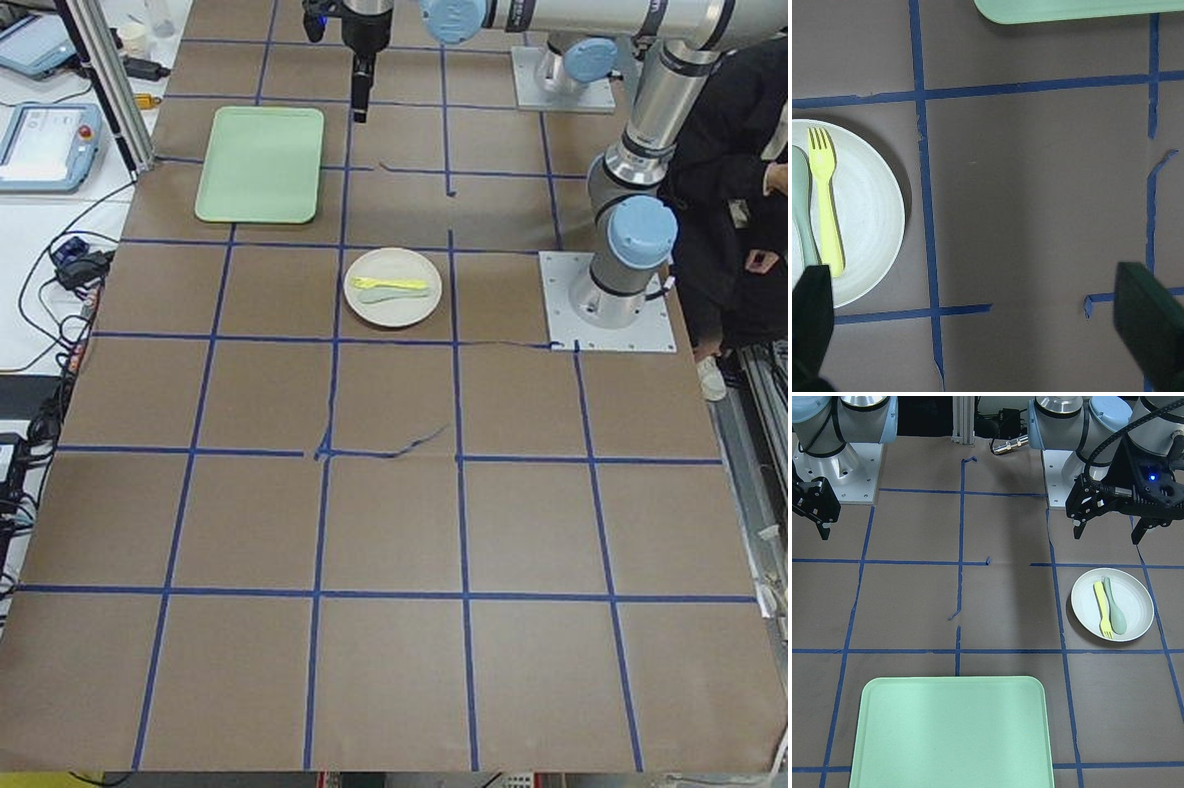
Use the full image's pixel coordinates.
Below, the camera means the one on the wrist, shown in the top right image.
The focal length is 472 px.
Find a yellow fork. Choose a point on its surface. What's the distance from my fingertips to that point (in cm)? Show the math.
Where the fingertips would meet: at (972, 276), depth ~ 15.9 cm
Yellow fork: at (825, 204), depth ~ 49.3 cm
Forward = object depth - fingertip depth = 49.3 - 15.9 = 33.4 cm
Right of the fingertips ~ -12.9 cm
Down from the fingertips ~ 0.6 cm
Straight-line distance = sqrt(forward**2 + right**2 + down**2) = sqrt(33.4**2 + (-12.9)**2 + 0.6**2) = 35.8 cm
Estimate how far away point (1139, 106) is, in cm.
48.9
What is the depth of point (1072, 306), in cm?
52.7
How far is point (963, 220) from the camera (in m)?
0.506
